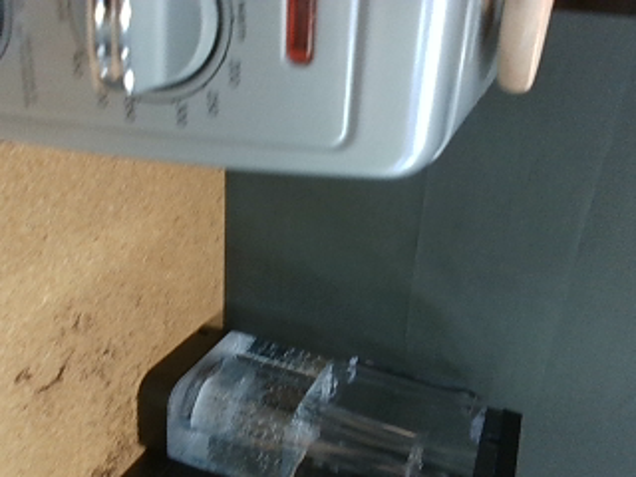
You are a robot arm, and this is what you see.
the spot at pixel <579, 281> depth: 48.1 centimetres
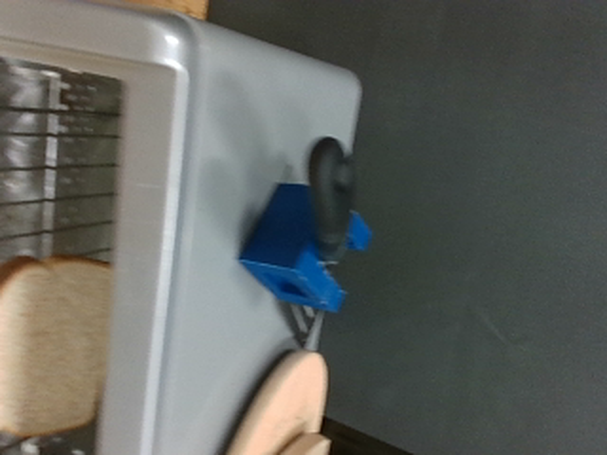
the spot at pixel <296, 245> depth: 27.6 centimetres
